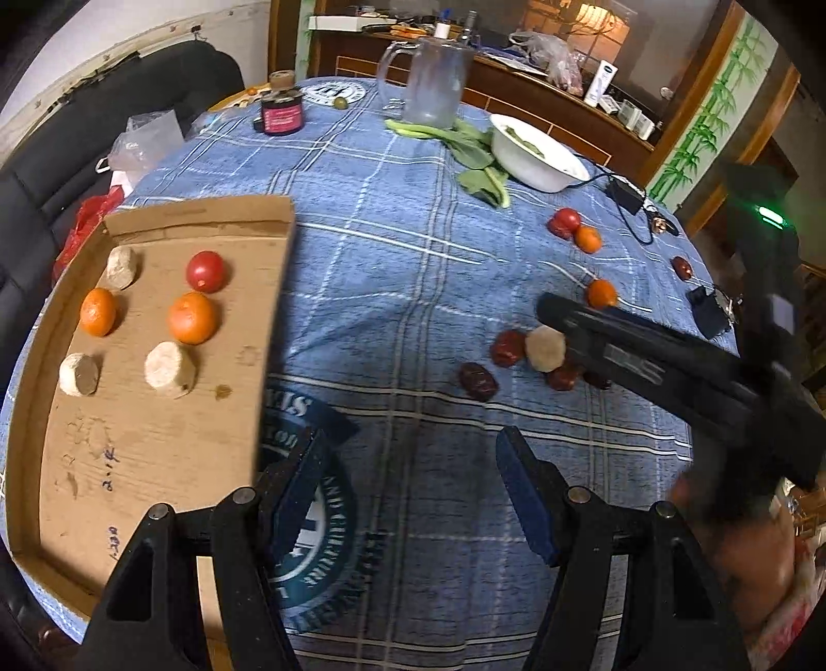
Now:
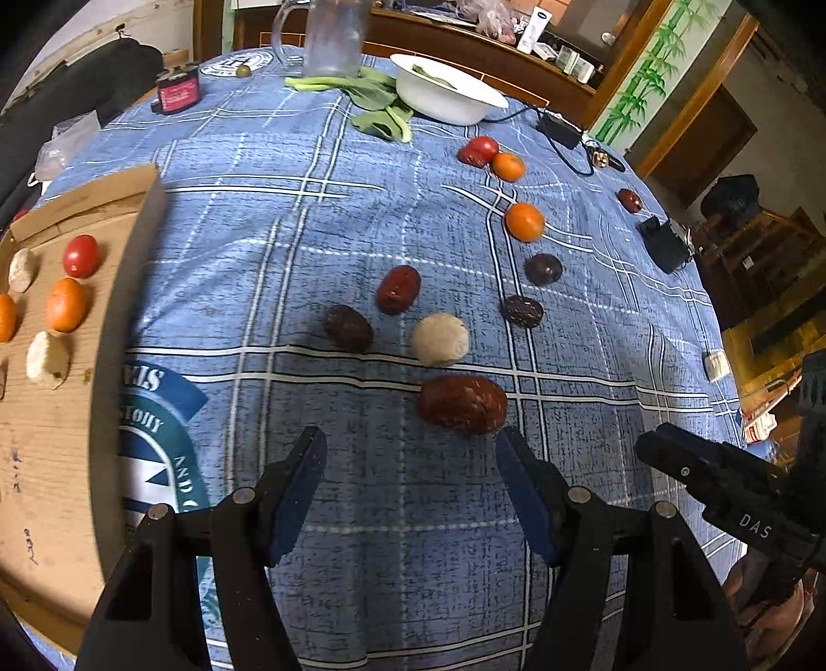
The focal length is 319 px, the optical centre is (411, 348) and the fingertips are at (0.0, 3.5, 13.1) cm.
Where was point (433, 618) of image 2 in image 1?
[516, 611]
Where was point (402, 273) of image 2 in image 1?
[513, 337]
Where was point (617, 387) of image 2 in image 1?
[660, 440]
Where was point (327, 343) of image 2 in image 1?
[460, 392]
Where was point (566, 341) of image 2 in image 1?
[627, 401]
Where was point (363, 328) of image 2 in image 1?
[491, 383]
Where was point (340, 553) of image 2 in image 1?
[465, 556]
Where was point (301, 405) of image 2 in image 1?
[440, 440]
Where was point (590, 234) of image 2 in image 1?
[650, 307]
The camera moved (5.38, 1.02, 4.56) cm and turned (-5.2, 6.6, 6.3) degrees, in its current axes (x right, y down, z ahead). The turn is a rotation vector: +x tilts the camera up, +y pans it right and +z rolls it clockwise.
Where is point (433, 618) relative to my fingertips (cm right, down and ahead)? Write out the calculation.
In image 1: (516, 611)
Lens distortion: too large to triangulate
Depth ≈ 11.3 cm
Right of the camera ≈ 1.1 cm
Down from the camera ≈ 13.1 cm
From the fingertips = (right, down, depth) − fingertips = (1.1, 13.1, 11.3) − (0.0, 3.5, 13.1) = (1.1, 9.6, -1.8) cm
Would the fingertips close on that exact spot? no
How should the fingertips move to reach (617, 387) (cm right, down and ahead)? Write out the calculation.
In image 1: (660, 440)
Lens distortion: too large to triangulate
Depth ≈ 20.2 cm
Right of the camera ≈ 15.5 cm
Down from the camera ≈ 2.9 cm
From the fingertips = (right, down, depth) − fingertips = (15.5, 2.9, 20.2) − (0.0, 3.5, 13.1) = (15.5, -0.6, 7.1) cm
Would the fingertips close on that exact spot? no
